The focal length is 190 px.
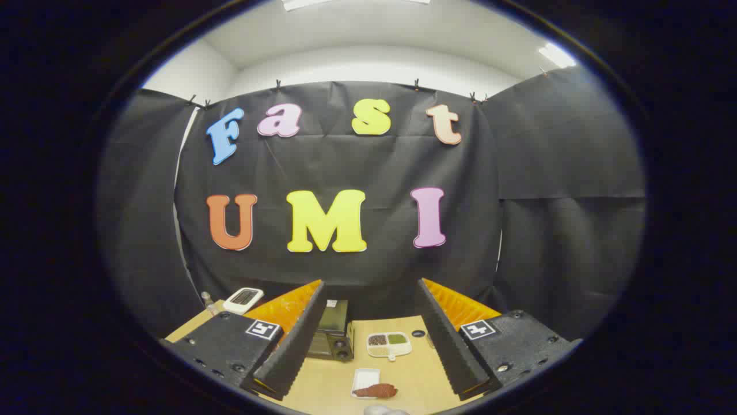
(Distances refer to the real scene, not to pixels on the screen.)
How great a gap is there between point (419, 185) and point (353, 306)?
2.337 feet

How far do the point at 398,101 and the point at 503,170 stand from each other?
703 millimetres

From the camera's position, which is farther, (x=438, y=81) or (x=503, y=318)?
(x=438, y=81)

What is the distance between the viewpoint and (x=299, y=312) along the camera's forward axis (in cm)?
9.1

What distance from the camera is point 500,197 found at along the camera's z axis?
824mm

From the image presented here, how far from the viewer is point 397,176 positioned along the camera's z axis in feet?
2.689

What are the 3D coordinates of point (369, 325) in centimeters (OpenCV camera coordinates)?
(-1.7, 57.8, 66.4)

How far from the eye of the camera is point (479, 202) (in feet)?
2.705

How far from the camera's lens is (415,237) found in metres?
0.798

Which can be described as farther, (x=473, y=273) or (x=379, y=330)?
(x=473, y=273)

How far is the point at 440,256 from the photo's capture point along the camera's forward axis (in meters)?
0.805

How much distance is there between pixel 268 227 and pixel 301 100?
78.1cm

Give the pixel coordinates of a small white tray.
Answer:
(363,377)

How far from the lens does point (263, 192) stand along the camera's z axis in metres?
0.756

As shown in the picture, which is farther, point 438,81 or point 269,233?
point 438,81

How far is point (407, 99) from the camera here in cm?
82.8

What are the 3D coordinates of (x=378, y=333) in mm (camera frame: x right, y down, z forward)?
(20, 578, 598)

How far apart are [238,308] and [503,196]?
1353 mm
